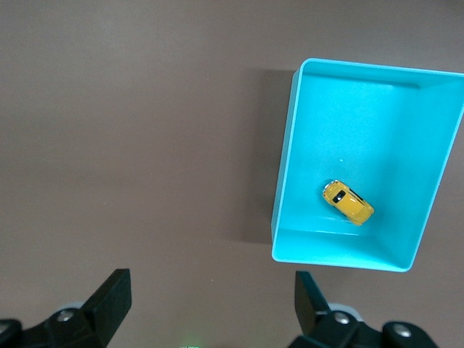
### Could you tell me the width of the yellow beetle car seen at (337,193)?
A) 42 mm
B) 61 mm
A

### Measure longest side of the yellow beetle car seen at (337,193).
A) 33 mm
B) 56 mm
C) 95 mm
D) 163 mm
C

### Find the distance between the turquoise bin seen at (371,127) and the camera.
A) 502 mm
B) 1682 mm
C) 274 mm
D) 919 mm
A

